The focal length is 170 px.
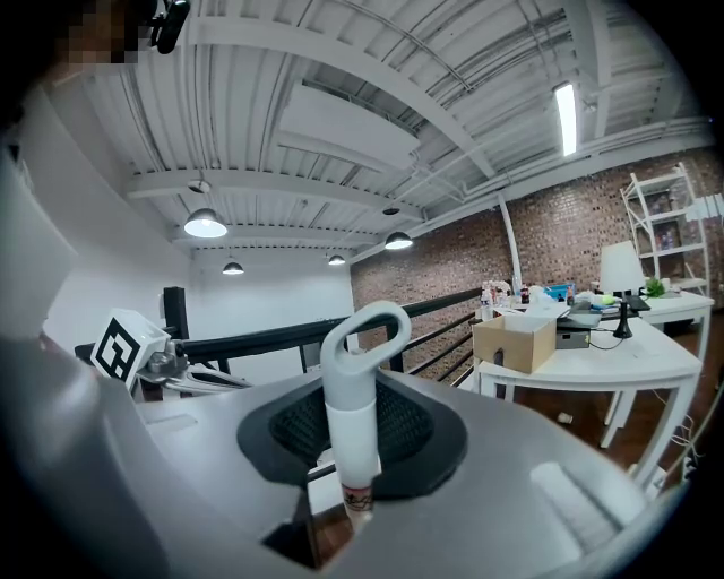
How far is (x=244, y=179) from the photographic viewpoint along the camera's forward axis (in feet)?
6.14

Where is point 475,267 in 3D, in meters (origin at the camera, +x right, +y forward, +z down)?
(2.365, 3.036, -0.387)

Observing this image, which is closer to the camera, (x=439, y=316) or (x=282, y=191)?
(x=282, y=191)

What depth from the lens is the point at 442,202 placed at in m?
3.54

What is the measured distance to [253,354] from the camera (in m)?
0.54

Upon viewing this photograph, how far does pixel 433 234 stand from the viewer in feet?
12.47

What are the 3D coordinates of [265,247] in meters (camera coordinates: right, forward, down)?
(-3.103, 5.250, -1.327)

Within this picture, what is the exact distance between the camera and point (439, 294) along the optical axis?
3803 millimetres

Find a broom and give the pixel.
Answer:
(353, 385)

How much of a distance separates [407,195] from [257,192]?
9.265ft

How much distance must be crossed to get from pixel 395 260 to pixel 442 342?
2.60 m

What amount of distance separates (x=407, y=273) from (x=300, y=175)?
136.84 inches

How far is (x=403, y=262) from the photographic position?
4.71 m

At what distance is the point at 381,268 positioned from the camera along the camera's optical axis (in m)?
5.52

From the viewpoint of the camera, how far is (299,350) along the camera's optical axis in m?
5.57

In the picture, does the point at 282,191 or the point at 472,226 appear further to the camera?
the point at 472,226

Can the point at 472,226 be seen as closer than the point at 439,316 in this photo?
Yes

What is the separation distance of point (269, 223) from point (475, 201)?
4.48 metres
